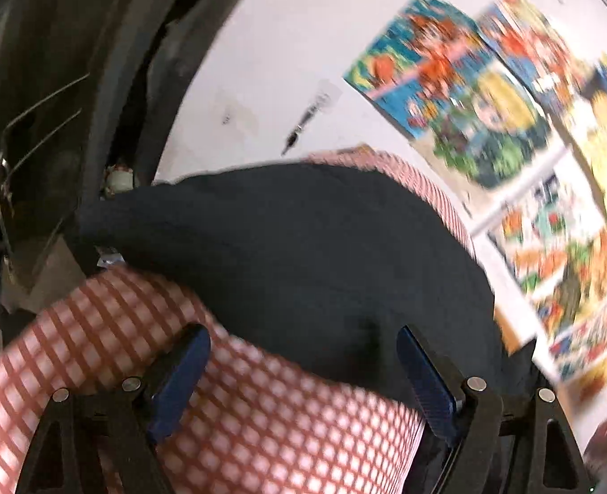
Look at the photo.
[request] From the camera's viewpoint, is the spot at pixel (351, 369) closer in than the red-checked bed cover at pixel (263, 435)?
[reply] No
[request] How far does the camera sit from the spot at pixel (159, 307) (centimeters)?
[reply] Roughly 9.4 cm from the viewpoint.
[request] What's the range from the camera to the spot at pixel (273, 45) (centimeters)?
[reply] I'd estimate 65.8 cm.
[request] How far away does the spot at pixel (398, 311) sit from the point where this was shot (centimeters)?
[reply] About 15.0 cm.
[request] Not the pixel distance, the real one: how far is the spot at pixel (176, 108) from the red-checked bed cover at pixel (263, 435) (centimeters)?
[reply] Somewhere around 109.5 cm.
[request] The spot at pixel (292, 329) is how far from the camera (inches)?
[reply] I'd say 4.6 in.
